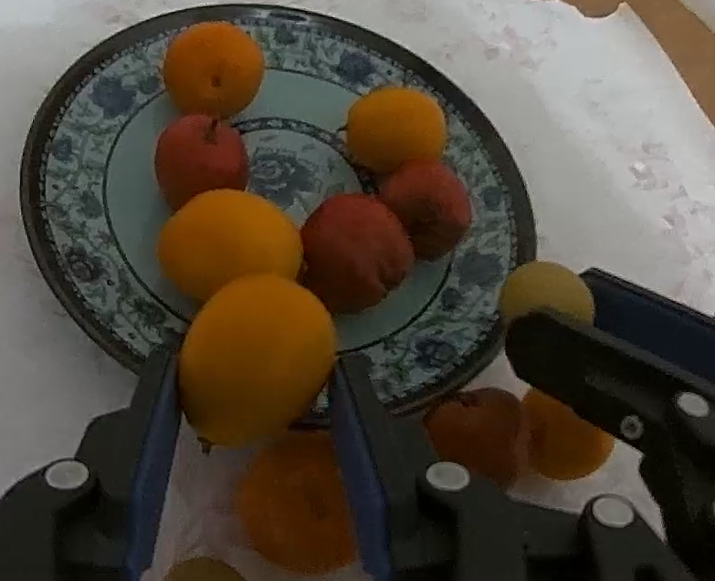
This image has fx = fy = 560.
Operator: how far is the blue patterned plate near (81,186) from the red fruit near (475,423) in real life
[a] 77 millimetres
[b] 136 millimetres
Robot: b
Operator: Checking: how far is the blue patterned plate near (81,186) from my camera right now?
[a] 159 millimetres
[b] 282 millimetres
Robot: a
Operator: From the camera's point of view, is the red fruit near (475,423) more than 230 millimetres away?
[a] Yes
[b] No
Robot: b
